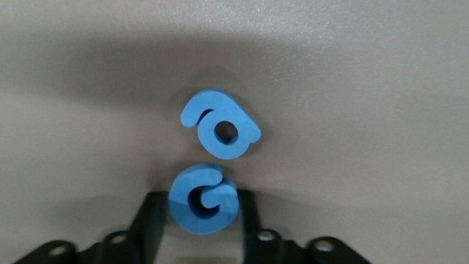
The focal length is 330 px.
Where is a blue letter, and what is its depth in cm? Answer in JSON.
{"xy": [206, 215], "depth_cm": 15.1}
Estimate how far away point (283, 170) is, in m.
0.154
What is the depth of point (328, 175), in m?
0.155
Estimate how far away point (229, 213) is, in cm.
14.9
